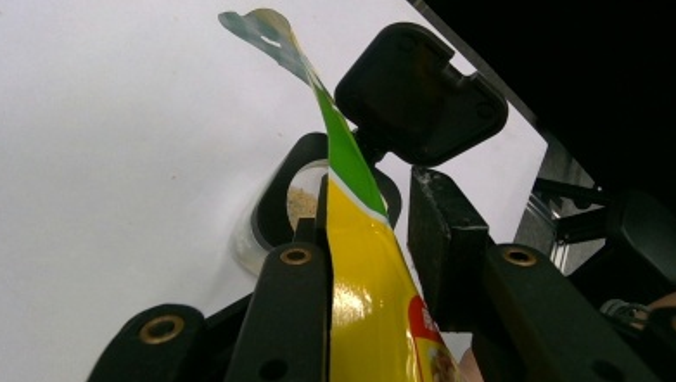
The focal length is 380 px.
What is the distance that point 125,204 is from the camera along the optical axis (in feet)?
0.769

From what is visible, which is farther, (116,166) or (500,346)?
(116,166)

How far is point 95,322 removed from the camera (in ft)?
0.692

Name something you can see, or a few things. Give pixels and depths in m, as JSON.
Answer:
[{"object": "yellow packet", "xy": [369, 289], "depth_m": 0.080}]

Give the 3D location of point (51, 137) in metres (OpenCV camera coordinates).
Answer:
(-0.174, -0.032, 0.228)

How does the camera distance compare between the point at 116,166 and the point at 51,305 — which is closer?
the point at 51,305

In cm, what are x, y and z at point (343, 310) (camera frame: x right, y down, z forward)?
(0.1, 2.4, 7.6)

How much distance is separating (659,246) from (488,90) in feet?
1.110

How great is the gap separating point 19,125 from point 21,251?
0.248ft

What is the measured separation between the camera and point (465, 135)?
0.187m

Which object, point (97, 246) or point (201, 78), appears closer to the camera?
point (97, 246)

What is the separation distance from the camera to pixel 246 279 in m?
0.253

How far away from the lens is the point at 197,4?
0.297 meters

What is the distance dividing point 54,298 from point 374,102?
20.4 centimetres

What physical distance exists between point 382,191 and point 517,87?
1114 millimetres

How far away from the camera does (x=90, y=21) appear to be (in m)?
0.258

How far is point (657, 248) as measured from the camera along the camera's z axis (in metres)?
0.361

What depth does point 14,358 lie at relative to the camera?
193mm
